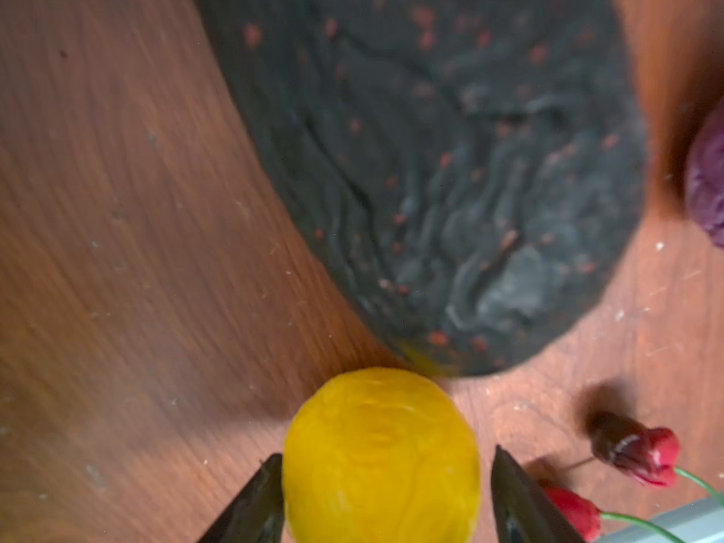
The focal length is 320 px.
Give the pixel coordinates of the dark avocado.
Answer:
(451, 185)

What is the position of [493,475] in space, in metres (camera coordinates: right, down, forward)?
(0.037, 0.054, 0.086)

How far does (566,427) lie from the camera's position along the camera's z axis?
0.122 m

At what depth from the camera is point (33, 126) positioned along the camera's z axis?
81 mm

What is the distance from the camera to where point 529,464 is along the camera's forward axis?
0.127 meters

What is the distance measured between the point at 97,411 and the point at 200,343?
0.039 metres

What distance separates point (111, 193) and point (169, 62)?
0.033 metres

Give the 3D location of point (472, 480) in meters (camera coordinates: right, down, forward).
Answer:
(0.029, 0.051, 0.080)

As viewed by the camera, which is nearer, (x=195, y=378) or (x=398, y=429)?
(x=398, y=429)

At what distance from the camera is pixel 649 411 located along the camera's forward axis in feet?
0.403

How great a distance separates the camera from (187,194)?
0.087 m

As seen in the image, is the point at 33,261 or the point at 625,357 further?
the point at 625,357

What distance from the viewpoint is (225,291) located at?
96mm

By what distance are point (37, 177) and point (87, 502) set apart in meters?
0.102

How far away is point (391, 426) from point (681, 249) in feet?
0.373

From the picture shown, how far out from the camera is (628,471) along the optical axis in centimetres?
10.4

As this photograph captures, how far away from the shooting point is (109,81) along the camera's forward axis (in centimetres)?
7.9

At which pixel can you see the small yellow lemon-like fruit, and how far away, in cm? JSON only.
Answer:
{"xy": [378, 481], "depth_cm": 7.4}
